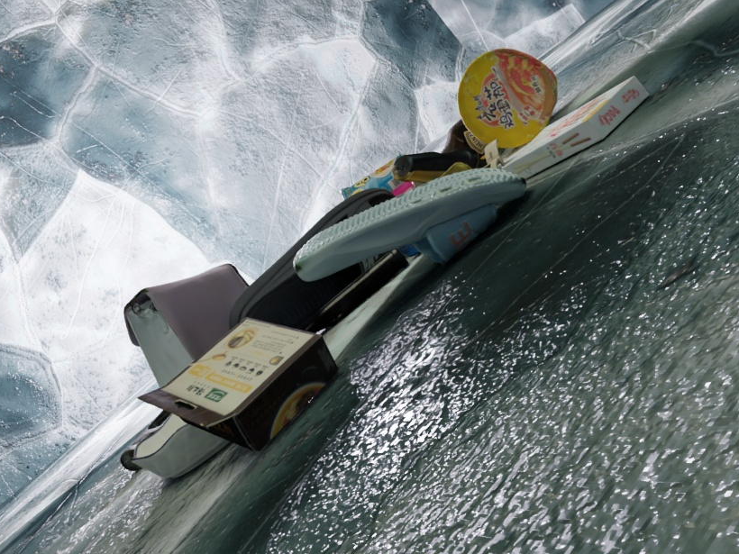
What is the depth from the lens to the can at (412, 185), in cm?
96.4
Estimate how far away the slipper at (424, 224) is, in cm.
79.6
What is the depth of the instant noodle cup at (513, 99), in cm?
119.4
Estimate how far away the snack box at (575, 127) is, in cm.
85.6
